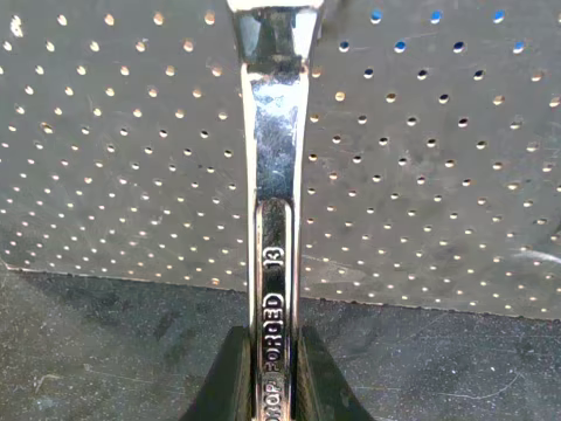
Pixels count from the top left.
> Looking at this photo, what's the depth of the shiny wrench at (274, 176) (cm)? Just the number.
8
> Would point (368, 171) be farther from the viewpoint than point (55, 401)? (yes/no)
No.
> what depth is point (147, 323) at
Answer in cm. Just the number.
31
